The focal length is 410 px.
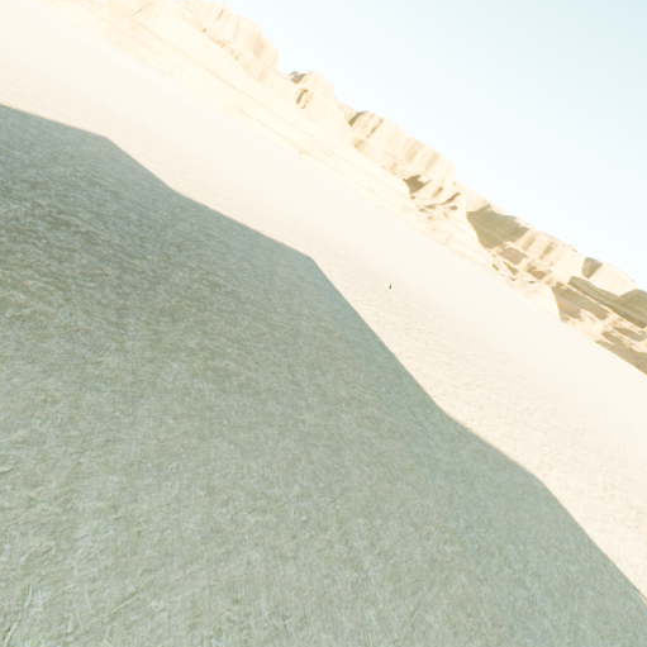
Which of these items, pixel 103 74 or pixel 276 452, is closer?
pixel 276 452

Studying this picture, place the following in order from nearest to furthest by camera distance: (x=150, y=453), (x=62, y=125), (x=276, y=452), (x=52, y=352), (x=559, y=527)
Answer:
(x=150, y=453), (x=52, y=352), (x=276, y=452), (x=559, y=527), (x=62, y=125)

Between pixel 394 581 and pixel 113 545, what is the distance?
380 centimetres

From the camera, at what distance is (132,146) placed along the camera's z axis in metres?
17.5

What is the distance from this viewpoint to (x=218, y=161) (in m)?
26.9

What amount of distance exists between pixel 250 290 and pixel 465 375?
379 inches

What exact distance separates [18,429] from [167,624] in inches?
103

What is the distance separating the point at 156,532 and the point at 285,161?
204 feet

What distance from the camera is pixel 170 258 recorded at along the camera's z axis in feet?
33.3

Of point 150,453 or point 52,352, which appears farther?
point 52,352

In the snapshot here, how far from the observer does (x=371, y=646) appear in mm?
4906

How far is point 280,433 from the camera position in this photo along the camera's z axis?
7.03m

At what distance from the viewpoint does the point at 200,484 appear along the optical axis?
5.26 m

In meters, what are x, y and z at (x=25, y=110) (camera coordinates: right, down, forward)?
(-10.71, -7.67, 13.40)

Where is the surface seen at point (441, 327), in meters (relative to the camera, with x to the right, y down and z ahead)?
(6.02, 0.12, 21.56)

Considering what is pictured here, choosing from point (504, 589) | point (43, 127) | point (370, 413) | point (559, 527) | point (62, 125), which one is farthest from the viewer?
point (62, 125)

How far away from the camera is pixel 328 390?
9235 millimetres

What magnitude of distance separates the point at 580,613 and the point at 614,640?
0.64 metres

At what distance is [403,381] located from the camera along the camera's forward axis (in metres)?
12.2

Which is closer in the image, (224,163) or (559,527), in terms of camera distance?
(559,527)

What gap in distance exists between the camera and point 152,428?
18.1ft

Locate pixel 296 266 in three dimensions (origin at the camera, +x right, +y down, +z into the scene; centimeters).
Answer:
(-111, -232, 1609)

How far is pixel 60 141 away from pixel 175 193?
161 inches
